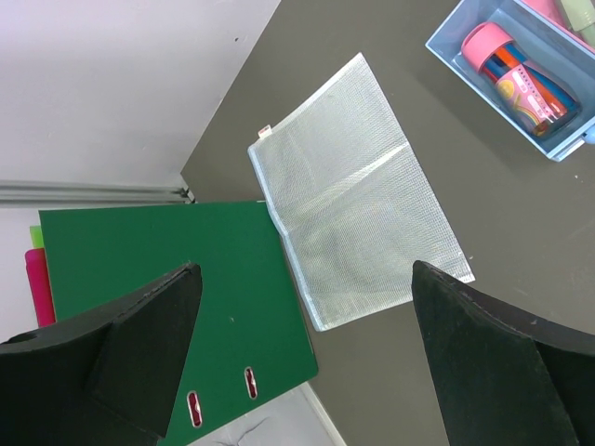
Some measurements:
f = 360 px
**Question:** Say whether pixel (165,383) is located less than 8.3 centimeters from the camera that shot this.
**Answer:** nope

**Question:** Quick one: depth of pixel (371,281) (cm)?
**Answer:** approx. 49.5 centimeters

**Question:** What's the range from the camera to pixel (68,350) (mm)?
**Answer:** approx. 68 millimeters

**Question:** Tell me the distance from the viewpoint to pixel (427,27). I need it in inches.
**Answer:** approx. 17.2 inches

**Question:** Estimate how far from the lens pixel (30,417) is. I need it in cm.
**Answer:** approx. 6.2 centimeters

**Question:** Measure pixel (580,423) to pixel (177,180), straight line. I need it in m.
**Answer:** approx. 0.771 meters

